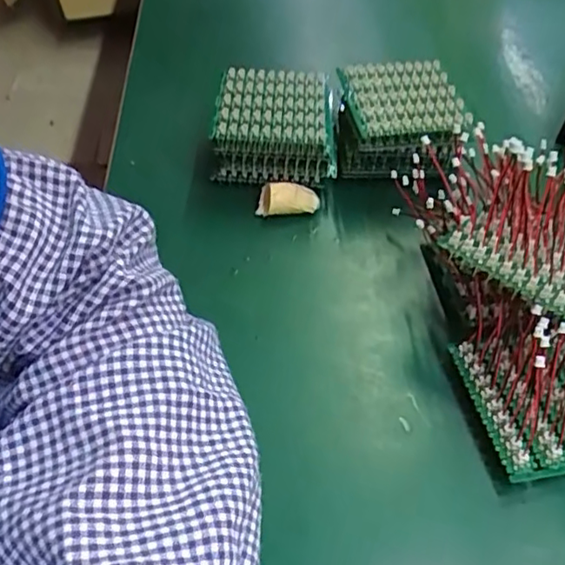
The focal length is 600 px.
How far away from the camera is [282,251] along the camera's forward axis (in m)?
0.41

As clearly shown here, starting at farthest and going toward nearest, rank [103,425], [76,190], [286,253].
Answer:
[286,253], [76,190], [103,425]

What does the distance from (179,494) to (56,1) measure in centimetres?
186.2

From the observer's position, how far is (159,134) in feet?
1.72

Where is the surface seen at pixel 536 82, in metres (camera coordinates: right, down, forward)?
(0.236, -0.186, 0.559)

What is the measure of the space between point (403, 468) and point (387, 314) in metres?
0.10

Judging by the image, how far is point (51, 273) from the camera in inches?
10.36

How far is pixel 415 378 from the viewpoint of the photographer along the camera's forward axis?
1.120 ft

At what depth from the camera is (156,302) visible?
0.29 m

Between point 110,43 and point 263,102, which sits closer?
point 263,102

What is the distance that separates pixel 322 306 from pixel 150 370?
0.14 metres

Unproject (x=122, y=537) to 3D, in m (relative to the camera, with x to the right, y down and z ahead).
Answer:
(-0.057, 0.090, 0.212)

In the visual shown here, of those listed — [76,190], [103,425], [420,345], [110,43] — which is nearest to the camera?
[103,425]

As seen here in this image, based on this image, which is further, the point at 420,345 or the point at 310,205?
the point at 310,205

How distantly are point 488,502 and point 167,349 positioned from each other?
0.17 metres

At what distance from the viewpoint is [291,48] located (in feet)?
3.53

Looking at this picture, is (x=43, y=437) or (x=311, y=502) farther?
(x=311, y=502)

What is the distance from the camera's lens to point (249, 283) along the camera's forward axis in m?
0.40

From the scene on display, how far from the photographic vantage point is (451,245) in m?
0.32

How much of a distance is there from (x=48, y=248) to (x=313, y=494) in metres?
0.17

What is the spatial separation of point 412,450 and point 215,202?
0.22 metres

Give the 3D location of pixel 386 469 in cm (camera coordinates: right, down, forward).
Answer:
(5.4, 9.7, 30.9)

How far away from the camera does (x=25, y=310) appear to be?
0.840 feet
